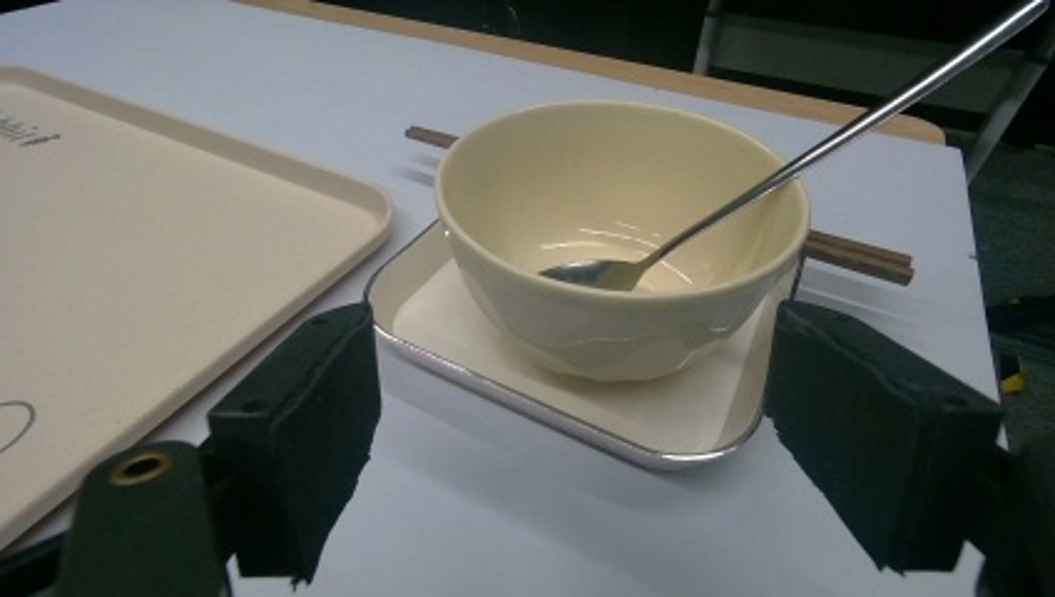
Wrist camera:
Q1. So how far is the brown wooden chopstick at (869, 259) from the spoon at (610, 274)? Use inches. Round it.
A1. 4 inches

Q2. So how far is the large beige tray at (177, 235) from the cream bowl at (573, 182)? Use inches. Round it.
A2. 8 inches

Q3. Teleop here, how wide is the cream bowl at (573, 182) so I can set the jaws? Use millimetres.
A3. 101 millimetres

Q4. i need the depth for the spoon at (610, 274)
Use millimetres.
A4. 209 millimetres

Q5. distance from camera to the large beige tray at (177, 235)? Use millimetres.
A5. 261 millimetres

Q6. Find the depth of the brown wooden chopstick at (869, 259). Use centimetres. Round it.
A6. 22 centimetres

